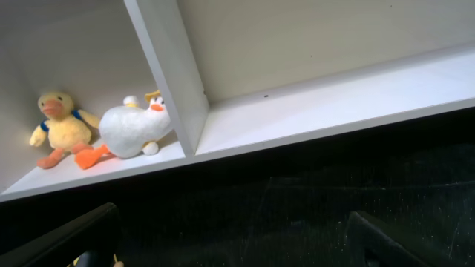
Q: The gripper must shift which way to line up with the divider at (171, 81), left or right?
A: Left.
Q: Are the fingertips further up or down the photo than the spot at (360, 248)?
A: Up.
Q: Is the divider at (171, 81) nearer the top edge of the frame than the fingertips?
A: Yes.
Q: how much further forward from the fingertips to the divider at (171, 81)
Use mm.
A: Roughly 217 millimetres.
